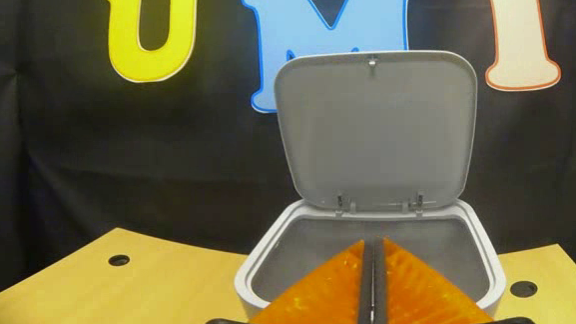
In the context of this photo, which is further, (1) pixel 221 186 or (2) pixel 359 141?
(1) pixel 221 186

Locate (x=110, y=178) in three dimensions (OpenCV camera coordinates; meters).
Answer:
(-0.489, 0.073, 0.771)

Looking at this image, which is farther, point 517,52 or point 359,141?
point 517,52

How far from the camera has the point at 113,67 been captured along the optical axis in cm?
66.8

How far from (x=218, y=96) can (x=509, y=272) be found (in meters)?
0.730

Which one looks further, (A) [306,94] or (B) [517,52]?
(B) [517,52]

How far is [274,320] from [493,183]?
0.608 metres

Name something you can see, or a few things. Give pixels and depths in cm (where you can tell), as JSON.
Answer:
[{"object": "bin", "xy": [261, 271], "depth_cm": 27.2}, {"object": "tabletop", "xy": [111, 311]}]

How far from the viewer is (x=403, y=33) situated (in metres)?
0.504

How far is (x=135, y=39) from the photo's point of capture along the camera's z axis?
2.059 feet

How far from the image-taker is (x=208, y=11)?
58.3cm

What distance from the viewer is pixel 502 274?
192mm

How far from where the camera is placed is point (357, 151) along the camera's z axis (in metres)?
0.337

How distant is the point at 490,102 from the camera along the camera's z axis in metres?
0.498

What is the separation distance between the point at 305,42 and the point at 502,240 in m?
0.635

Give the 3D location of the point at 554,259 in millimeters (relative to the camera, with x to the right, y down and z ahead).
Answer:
(554, 287, 499)

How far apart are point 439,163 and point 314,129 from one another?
0.464ft

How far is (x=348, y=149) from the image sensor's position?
339 millimetres
